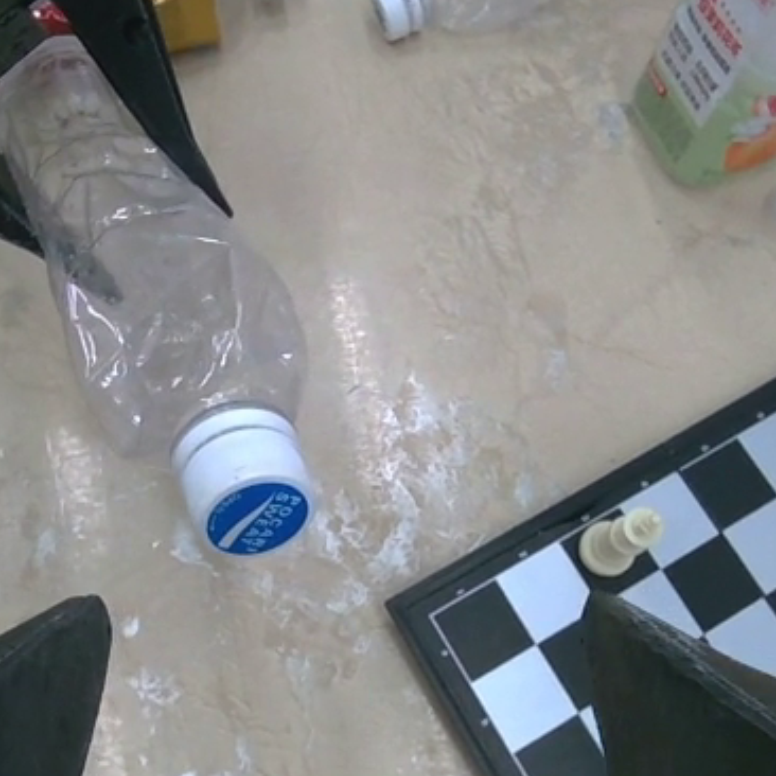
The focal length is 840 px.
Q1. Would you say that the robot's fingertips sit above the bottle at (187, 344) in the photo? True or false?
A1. False.

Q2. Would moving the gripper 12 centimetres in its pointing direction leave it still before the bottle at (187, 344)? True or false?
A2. False.

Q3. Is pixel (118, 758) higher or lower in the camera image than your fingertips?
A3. Lower.

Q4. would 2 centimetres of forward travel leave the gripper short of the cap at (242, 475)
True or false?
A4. True.

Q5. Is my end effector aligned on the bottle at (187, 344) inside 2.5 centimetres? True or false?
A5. False.

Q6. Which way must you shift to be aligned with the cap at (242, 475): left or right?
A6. Left.

